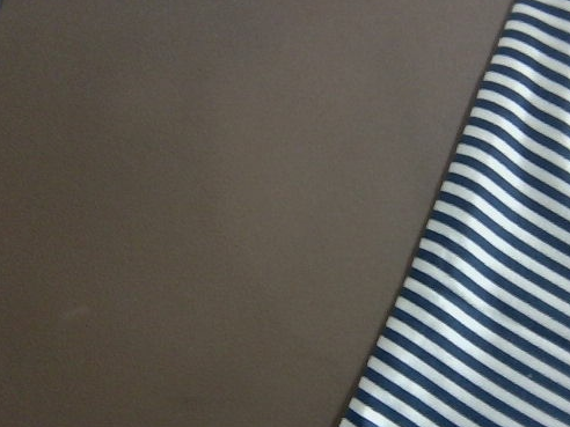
**depth of the spot at pixel (509,105)**
About 18.4 cm.

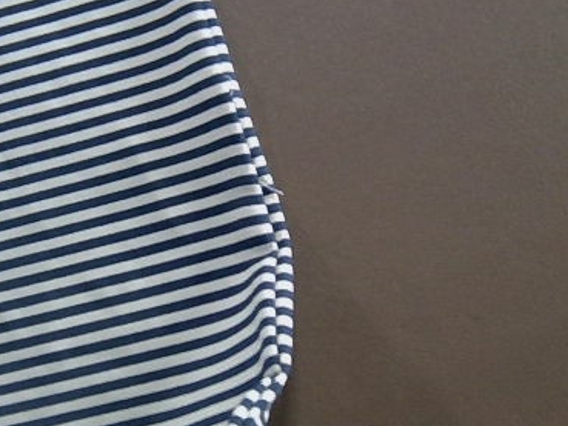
**depth of the spot at pixel (534,371)**
About 21.0 cm.

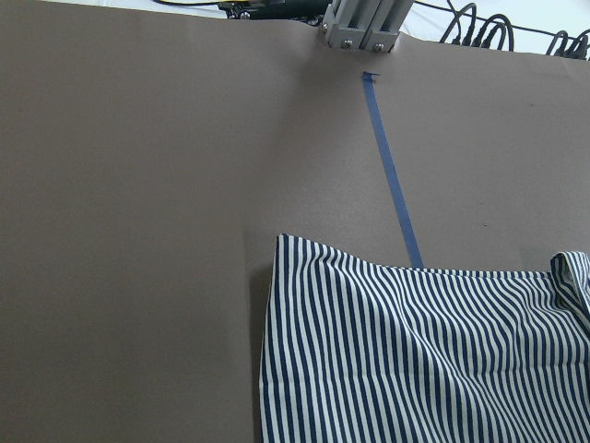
**depth of the spot at pixel (137,155)**
About 30.4 cm.

